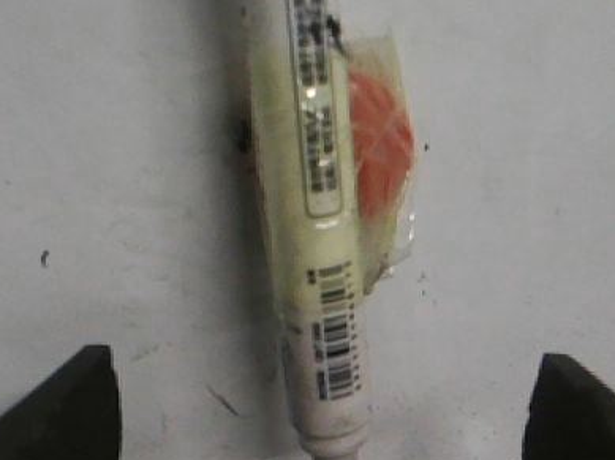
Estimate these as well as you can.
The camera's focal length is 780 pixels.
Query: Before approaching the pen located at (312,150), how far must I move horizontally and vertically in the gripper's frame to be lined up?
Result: Left: 0.2 cm and up: 3.4 cm
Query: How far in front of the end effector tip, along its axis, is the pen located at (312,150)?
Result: Approximately 1.9 cm
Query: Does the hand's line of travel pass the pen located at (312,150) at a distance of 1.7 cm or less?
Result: No
